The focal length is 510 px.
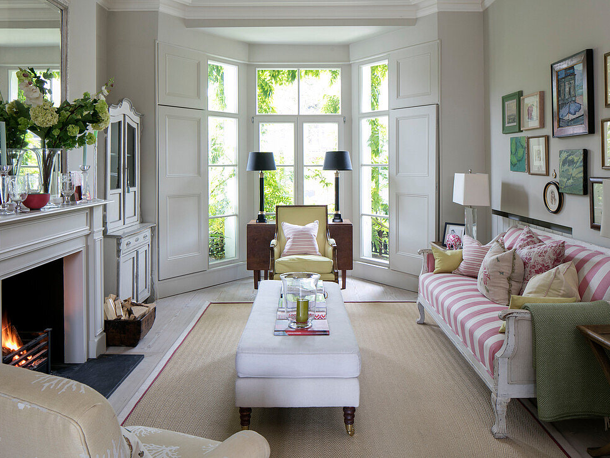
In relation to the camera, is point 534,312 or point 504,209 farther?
point 504,209

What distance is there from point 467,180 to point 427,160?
995mm

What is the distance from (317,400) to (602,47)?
270 cm

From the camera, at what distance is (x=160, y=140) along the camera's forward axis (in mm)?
5443

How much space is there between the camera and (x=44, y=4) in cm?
316

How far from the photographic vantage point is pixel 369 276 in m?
6.45

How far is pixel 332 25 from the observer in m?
5.64

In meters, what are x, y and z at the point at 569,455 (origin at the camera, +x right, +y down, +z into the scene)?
(1.23, 1.06, 2.40)

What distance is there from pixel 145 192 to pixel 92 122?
2368 millimetres

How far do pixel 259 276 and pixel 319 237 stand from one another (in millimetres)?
879

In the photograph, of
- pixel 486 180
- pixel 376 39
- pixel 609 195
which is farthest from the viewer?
pixel 376 39

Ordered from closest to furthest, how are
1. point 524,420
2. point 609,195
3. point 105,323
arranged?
1. point 609,195
2. point 524,420
3. point 105,323

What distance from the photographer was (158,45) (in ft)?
17.5

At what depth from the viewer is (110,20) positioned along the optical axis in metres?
5.28

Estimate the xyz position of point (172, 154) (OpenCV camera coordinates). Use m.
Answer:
(-1.45, -0.82, 5.59)

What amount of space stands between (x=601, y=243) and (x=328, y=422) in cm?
201

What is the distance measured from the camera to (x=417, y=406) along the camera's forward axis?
2.94 m

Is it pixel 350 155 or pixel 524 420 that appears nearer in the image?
pixel 524 420

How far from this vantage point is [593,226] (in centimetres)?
325

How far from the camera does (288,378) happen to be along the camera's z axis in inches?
101

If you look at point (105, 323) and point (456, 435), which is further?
point (105, 323)

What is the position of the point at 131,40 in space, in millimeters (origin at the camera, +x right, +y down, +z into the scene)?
(-1797, -1946, 5304)

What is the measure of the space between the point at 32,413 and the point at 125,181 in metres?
4.28
